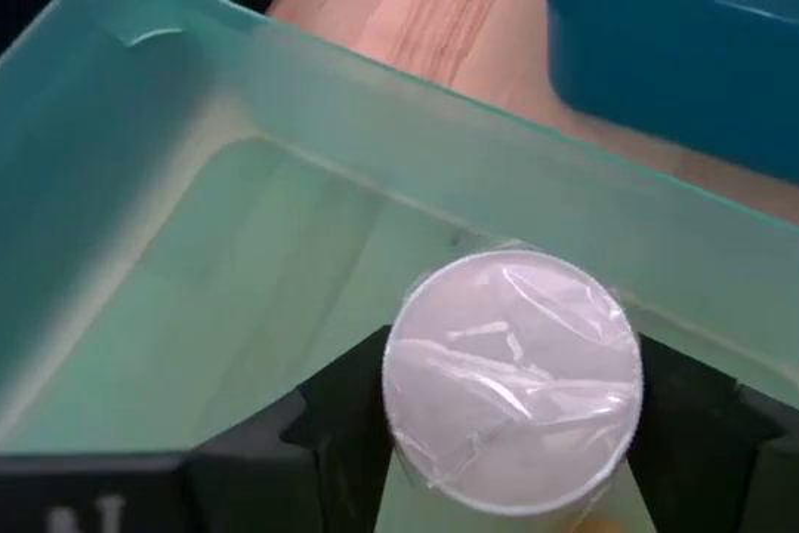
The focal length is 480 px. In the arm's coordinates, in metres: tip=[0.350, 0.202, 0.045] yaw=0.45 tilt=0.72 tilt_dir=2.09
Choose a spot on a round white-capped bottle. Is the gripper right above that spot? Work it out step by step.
Round white-capped bottle: pixel (512, 384)
Spot straight below the gripper: (510, 347)
Gap right in the picture ≈ -0.001 m
Gap up in the picture ≈ -0.012 m
Picture right, in the arm's axes = (cos(yaw), sin(yaw)) = (cos(0.45), sin(0.45)) = (0.900, 0.435)
Picture up, in the arm's axes = (-sin(yaw), cos(yaw)) = (-0.435, 0.900)
Move = gap right × picture right + gap up × picture up = -0.001 × (0.900, 0.435) + (-0.012) × (-0.435, 0.900) = (0.004, -0.011) m
Target = tip + move = (0.350, 0.202) + (0.004, -0.011) = (0.354, 0.191) m
Length of the move = √(0.004² + (-0.011)²) = 0.012 m
Lined up (within 0.02 m)? 0.012 < 0.02, so yes
